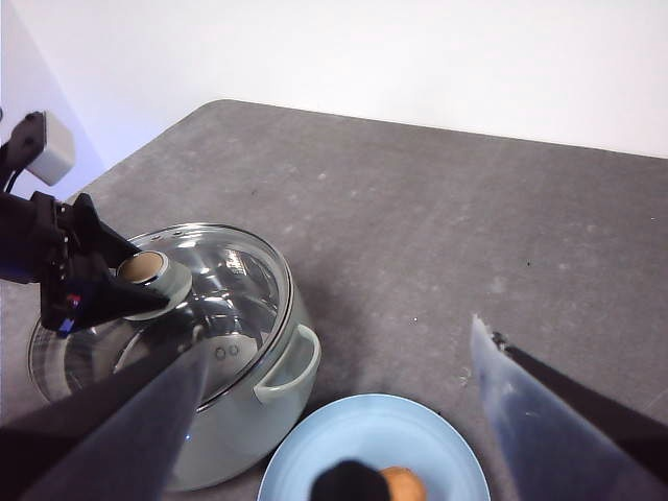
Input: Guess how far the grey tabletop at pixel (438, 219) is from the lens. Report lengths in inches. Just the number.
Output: 26.9
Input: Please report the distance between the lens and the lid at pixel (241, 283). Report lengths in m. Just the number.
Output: 0.547
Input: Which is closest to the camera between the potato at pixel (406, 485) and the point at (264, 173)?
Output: potato at pixel (406, 485)
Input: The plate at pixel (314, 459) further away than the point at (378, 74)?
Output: no
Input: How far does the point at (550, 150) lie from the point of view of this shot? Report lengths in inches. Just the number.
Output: 30.1
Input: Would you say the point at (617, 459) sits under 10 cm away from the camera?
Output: yes
